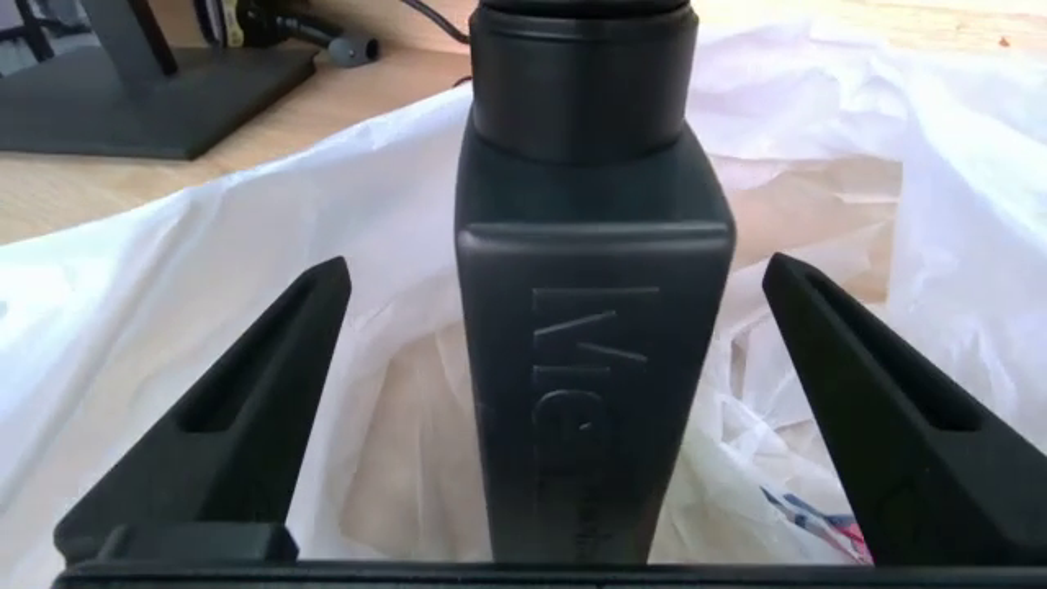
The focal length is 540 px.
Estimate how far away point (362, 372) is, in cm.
15.3
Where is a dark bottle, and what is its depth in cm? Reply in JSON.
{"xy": [594, 223], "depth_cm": 6.8}
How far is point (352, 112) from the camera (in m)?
0.38
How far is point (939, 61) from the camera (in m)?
0.15
